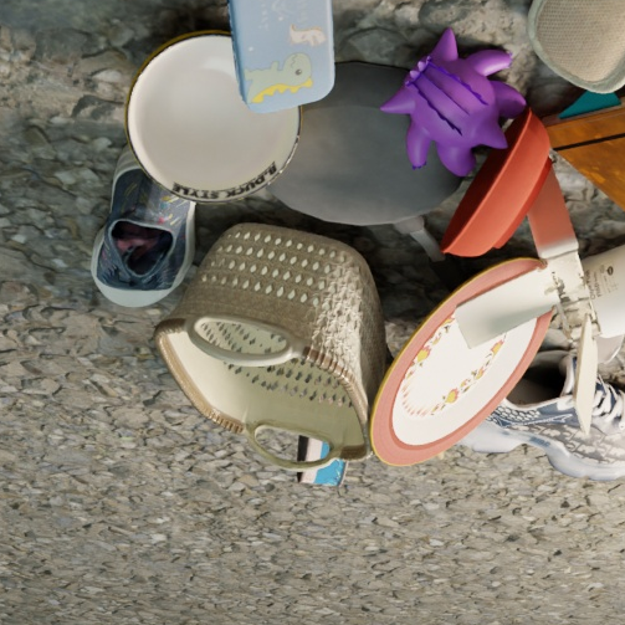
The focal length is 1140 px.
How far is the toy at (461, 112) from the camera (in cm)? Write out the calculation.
Endpoints: (510, 54), (411, 166)
True size ≈ 10.3 cm
Apparent size = sqrt((510 - 411)^2 + (166 - 54)^2) = 149 px
Depth = focal length * true size / apparent size = 1140 * 10.3 / 149 = 78.8 cm
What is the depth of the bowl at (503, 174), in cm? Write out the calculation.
Endpoints: (531, 108), (447, 253)
True size ≈ 12.1 cm
Apparent size = sqrt((531 - 447)^2 + (253 - 108)^2) = 168 px
Depth = focal length * true size / apparent size = 1140 * 12.1 / 168 = 82.1 cm
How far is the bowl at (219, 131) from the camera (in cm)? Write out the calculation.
Endpoints: (126, 117), (300, 117)
True size ≈ 12.1 cm
Apparent size = 300 - 126 = 174 px
Depth = focal length * true size / apparent size = 1140 * 12.1 / 174 = 79.3 cm
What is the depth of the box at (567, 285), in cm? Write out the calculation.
Endpoints: (488, 172), (580, 432)
True size ≈ 21.8 cm
Apparent size = sqrt((580 - 488)^2 + (432 - 172)^2) = 276 px
Depth = focal length * true size / apparent size = 1140 * 21.8 / 276 = 90.0 cm
